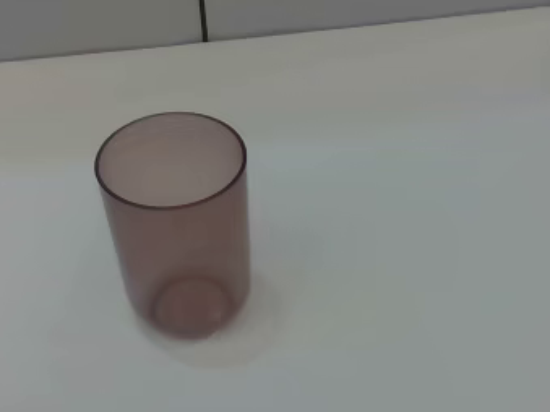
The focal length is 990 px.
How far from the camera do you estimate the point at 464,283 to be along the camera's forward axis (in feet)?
1.683

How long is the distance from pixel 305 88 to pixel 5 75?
0.199m

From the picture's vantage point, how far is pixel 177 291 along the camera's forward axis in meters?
0.462

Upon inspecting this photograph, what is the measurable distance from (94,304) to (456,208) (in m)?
0.207

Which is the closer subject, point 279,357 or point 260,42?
point 279,357

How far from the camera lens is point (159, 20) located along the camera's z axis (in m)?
0.685

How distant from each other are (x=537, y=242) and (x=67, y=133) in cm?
28.8

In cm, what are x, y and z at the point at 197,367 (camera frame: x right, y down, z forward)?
(-3.8, 7.8, 47.4)

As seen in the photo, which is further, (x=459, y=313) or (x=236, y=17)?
(x=236, y=17)

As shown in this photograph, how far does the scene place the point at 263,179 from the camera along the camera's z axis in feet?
1.901

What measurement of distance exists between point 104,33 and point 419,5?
22.0cm

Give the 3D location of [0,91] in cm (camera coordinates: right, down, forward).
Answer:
(-17.7, -7.4, 64.9)

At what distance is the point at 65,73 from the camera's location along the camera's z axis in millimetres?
664

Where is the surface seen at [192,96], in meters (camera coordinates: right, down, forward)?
(-0.053, -0.070, 0.643)

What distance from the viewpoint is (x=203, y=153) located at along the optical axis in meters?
0.473

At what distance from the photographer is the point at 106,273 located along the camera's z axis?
1.712 ft

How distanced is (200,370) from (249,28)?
302 millimetres

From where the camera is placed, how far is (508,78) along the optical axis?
653 millimetres

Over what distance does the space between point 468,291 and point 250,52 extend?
0.837 feet

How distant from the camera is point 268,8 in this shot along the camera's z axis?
0.691 metres

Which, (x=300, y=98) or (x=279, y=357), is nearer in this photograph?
(x=279, y=357)
